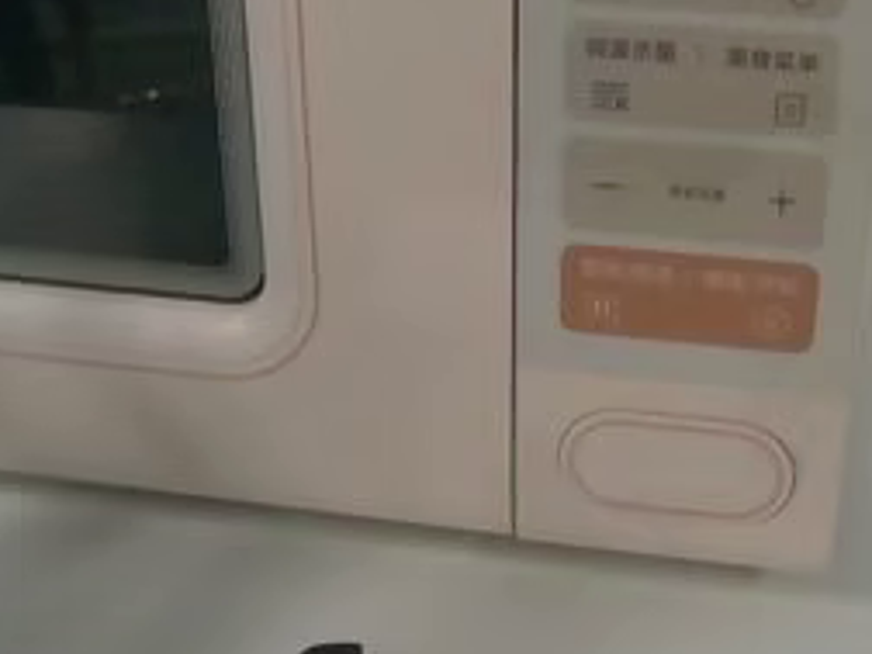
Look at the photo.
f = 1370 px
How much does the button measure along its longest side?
2.2 inches.
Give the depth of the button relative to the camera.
13.0 inches.
